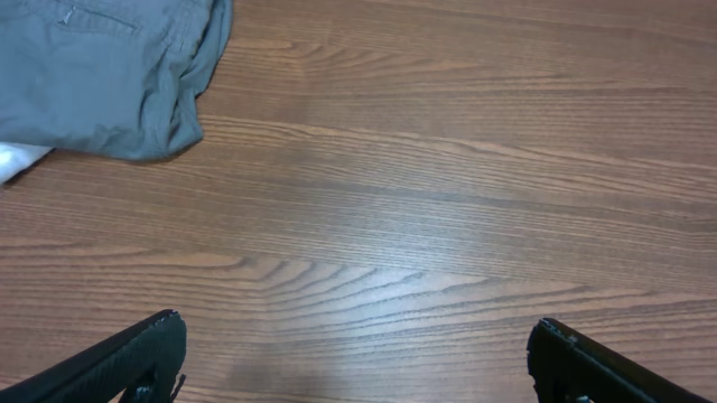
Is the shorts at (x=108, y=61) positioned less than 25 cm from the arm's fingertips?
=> nope
